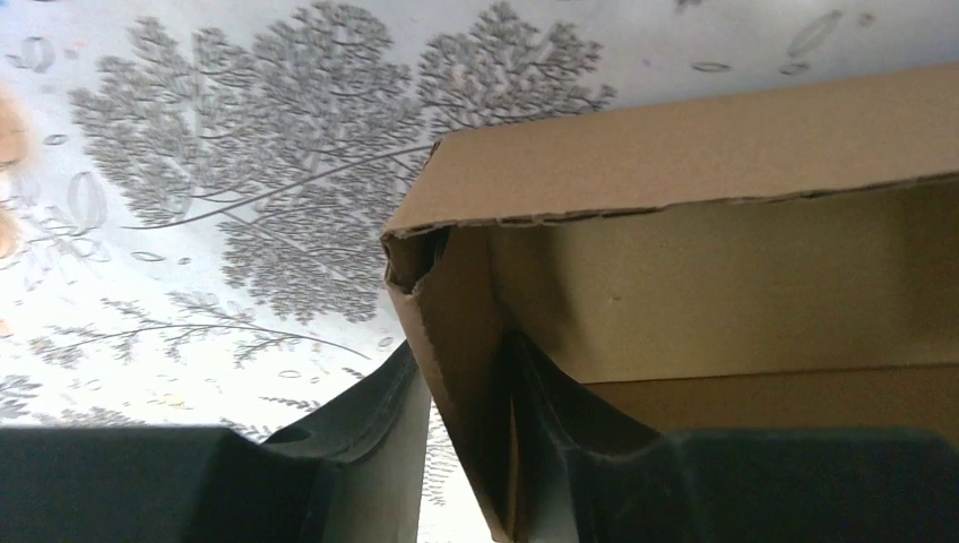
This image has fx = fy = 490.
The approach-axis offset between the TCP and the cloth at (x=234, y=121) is 1.9 cm.
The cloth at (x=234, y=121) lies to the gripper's left.
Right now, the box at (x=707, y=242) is 7.0 cm from the gripper tips.
